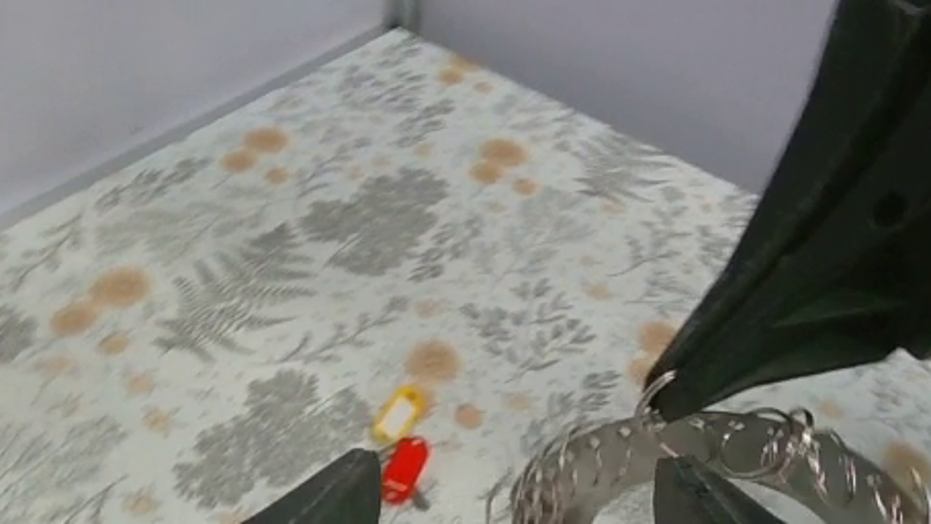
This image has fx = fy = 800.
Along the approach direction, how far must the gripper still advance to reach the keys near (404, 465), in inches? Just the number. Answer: 7.8
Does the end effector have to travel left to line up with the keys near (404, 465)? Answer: Yep
